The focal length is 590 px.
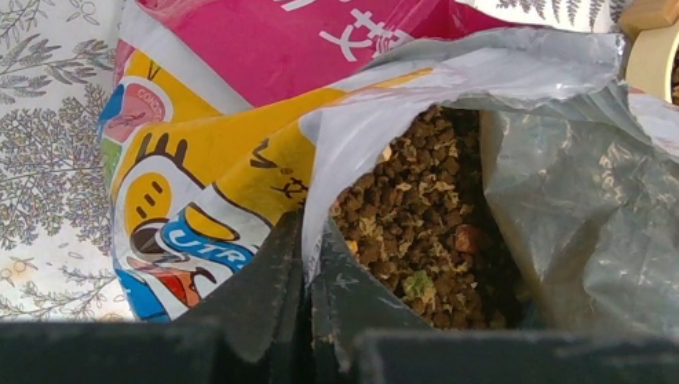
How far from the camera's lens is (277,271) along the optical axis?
102 mm

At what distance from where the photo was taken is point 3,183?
350 mm

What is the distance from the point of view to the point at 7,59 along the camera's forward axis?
34.1 cm

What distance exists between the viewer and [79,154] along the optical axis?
36.0cm

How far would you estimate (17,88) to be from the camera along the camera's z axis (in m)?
0.345

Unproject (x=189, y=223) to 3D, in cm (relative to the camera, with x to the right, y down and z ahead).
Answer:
(-4.0, 0.8, 15.8)

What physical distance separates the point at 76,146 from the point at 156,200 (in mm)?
223

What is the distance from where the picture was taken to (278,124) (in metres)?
0.132

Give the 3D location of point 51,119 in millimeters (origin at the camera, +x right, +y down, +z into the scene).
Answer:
(-177, -45, 352)

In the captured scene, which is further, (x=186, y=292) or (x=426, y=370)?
(x=186, y=292)

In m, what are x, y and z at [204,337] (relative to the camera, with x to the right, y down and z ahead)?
(-0.009, 0.009, 0.038)

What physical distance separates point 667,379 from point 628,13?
0.477 m

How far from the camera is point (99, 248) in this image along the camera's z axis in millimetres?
371

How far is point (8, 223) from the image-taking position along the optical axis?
35.4cm

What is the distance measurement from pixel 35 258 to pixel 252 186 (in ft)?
0.924

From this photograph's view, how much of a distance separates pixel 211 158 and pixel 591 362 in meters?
0.126

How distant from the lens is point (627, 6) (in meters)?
0.454

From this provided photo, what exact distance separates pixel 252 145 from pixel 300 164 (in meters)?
0.016

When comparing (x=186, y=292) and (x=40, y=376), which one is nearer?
(x=40, y=376)

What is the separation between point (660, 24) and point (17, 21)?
0.429 metres
